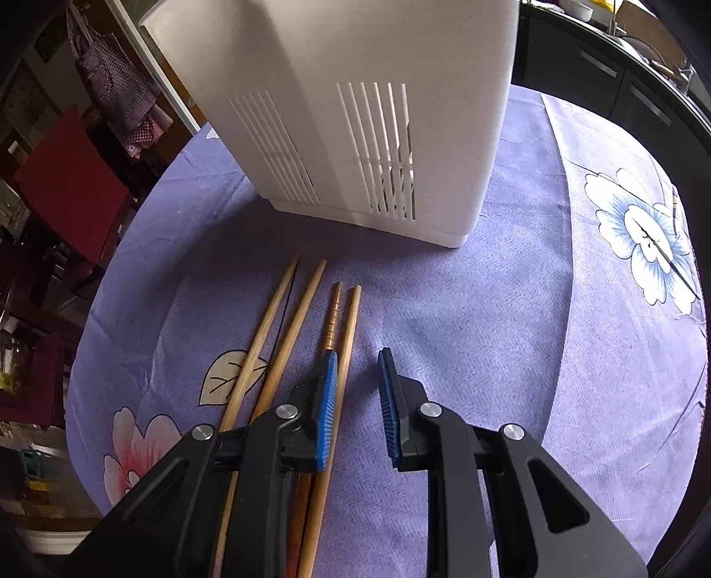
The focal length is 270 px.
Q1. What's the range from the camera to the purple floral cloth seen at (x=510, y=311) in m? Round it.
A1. 0.12 metres.

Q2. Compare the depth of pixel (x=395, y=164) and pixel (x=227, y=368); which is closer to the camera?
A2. Pixel (x=395, y=164).

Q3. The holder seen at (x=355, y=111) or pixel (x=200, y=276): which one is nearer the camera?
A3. The holder seen at (x=355, y=111).

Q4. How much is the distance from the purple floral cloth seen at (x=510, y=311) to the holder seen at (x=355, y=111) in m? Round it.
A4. 0.11 metres.

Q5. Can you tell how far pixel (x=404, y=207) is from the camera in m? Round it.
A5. 0.12 metres.

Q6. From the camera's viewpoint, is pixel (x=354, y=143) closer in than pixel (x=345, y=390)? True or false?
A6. True.

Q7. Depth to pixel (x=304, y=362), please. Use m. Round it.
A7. 0.13 metres.

